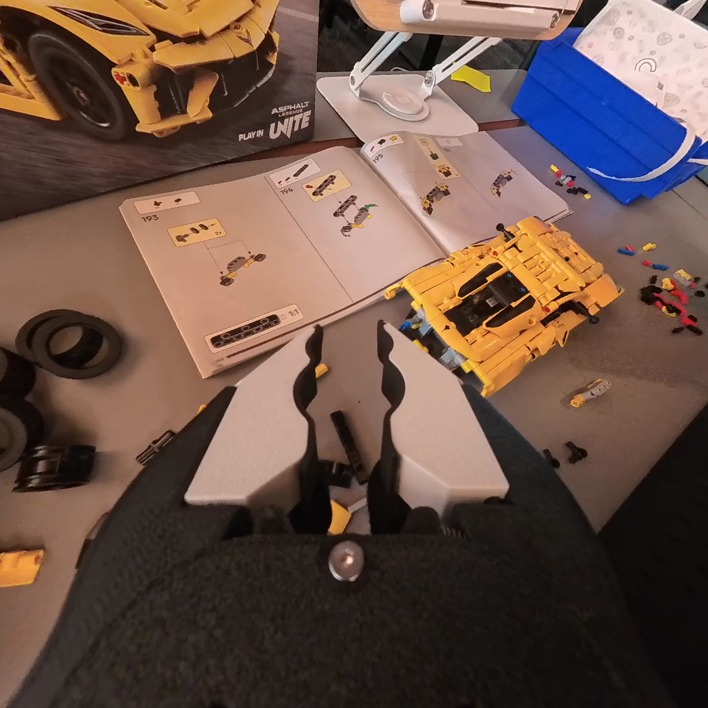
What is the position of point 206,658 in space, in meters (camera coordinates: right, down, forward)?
(-0.020, 0.041, 0.040)

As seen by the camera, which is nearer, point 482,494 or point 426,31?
point 482,494

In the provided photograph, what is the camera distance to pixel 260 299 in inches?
10.10

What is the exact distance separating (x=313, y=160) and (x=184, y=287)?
0.691 feet

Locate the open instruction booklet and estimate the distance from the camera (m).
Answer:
(268,253), 0.279 m

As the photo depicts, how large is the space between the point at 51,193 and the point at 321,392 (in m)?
0.28

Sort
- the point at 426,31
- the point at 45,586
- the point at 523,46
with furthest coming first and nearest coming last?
the point at 523,46 > the point at 426,31 > the point at 45,586

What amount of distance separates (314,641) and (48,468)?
19.7cm

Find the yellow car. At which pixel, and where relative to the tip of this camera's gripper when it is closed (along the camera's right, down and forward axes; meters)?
(505,302), offset (0.123, -0.027, 0.089)

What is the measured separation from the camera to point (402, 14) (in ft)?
0.92

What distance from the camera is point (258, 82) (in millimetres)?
286

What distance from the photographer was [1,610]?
15.2 cm

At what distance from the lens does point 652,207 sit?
0.49 meters

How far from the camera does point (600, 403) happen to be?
291mm

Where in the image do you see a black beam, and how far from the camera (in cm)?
[346,440], 21.8 cm

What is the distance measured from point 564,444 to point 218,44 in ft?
1.48

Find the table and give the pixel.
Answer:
(115,402)

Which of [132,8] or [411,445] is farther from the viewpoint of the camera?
[132,8]

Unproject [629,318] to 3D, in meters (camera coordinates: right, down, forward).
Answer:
(0.329, -0.042, 0.354)

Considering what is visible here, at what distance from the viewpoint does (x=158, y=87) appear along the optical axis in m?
0.24

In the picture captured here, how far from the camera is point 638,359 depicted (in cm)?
32.7
